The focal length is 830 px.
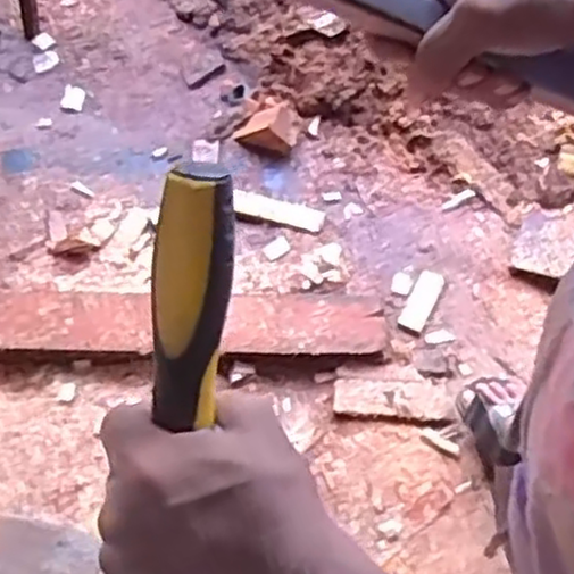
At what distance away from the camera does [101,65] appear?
6.223 feet

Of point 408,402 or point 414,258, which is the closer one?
point 408,402

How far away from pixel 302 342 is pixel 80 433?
39.9 cm

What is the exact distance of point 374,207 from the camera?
1633 mm

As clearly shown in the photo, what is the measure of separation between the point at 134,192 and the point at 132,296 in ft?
0.924

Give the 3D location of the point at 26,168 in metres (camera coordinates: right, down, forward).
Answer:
(-0.532, -0.244, 1.733)

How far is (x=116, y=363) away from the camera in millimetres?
1496

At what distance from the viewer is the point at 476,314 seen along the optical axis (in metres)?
1.483

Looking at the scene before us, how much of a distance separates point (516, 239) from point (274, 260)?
0.461m

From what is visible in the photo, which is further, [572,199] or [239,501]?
[572,199]

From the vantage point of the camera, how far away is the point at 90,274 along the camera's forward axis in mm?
1602

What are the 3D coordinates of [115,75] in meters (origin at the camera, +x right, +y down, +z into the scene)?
(-0.386, -0.477, 1.870)

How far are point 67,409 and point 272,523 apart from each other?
3.895ft

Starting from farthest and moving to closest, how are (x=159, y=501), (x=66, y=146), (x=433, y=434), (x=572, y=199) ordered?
1. (x=66, y=146)
2. (x=572, y=199)
3. (x=433, y=434)
4. (x=159, y=501)

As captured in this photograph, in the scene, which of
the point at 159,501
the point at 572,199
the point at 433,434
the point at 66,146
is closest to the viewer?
the point at 159,501

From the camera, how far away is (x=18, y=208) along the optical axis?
1693 mm

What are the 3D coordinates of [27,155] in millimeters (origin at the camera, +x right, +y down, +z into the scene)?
(-537, -276, 1753)

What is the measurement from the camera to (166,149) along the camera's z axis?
1.752 meters

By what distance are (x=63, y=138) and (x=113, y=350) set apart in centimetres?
55.0

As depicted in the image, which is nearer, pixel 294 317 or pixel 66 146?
pixel 294 317

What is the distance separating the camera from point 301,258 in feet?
5.208

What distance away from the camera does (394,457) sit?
53.67 inches

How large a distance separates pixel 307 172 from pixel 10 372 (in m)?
0.672
